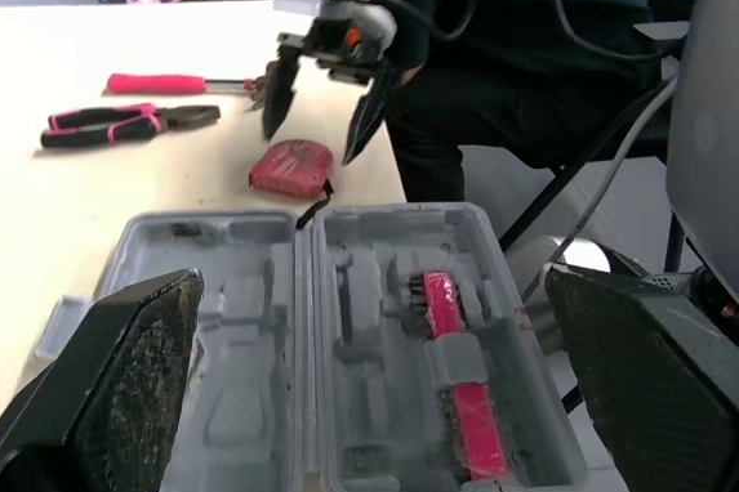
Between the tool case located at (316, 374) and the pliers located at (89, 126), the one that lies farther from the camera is the pliers.
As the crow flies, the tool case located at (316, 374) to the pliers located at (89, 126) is 13.0 inches.
